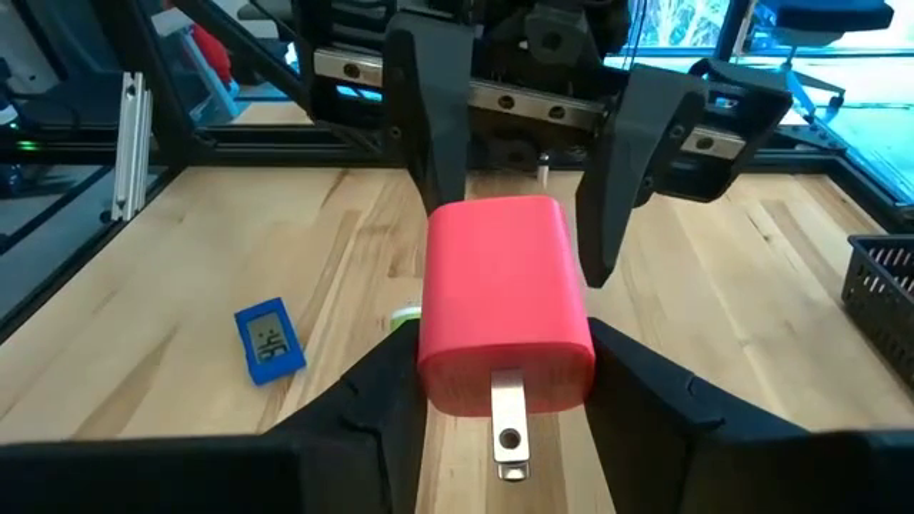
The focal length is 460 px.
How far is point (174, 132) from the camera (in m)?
0.51
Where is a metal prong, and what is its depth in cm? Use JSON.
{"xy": [509, 404], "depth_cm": 7.3}
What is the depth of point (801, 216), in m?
0.44
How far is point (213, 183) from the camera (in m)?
0.50
